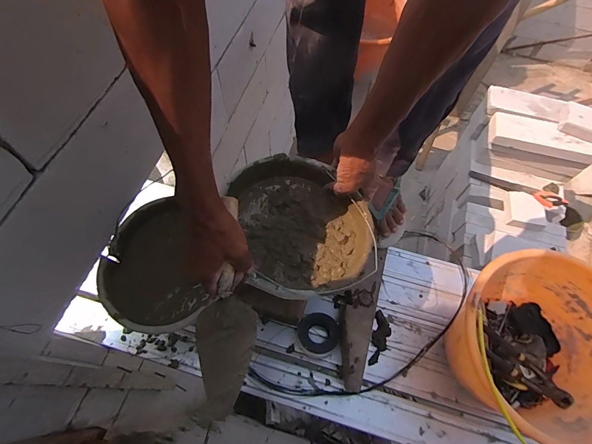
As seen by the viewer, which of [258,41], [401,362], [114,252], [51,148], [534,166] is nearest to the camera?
[51,148]

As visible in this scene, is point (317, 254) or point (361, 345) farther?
point (361, 345)

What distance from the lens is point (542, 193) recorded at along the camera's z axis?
2056 mm

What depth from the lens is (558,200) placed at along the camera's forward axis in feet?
6.602

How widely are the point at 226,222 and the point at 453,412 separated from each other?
0.597 meters

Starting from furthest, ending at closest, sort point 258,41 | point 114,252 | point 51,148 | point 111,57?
point 258,41, point 114,252, point 111,57, point 51,148

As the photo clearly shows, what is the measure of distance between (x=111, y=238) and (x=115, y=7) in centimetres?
42.8

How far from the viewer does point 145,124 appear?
1.990ft

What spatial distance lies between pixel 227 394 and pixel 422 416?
423 millimetres

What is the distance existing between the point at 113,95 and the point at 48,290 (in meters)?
0.311

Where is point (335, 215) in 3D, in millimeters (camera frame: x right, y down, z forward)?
(69, -11, 579)

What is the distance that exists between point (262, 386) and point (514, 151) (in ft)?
7.364

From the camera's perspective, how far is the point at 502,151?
2.164 metres

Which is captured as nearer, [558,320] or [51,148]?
[51,148]

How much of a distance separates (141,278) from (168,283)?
0.048 metres

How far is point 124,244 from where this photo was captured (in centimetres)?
62.1

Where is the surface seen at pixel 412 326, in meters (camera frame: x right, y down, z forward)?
(0.257, 0.232, 0.734)

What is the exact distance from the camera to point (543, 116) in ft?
6.704

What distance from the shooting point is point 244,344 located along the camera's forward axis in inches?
18.20

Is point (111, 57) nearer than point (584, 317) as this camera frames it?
Yes

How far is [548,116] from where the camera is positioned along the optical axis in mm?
2044

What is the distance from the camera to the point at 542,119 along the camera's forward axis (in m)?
2.011

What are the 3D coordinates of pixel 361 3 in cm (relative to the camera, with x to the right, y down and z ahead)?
(10.0, -33.2, 50.3)
